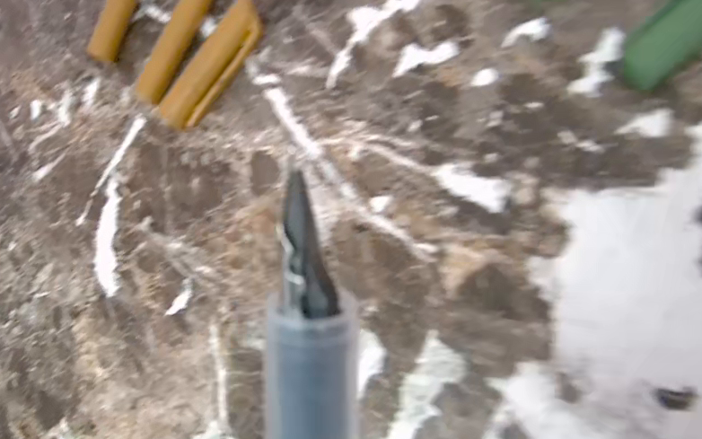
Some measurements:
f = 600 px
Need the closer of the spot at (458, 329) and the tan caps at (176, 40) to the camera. the spot at (458, 329)
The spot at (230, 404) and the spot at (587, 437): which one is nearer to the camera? the spot at (587, 437)
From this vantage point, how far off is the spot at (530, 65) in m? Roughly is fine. 0.20 metres
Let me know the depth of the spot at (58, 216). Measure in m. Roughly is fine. 0.28 metres
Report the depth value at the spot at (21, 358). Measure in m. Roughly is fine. 0.27 metres
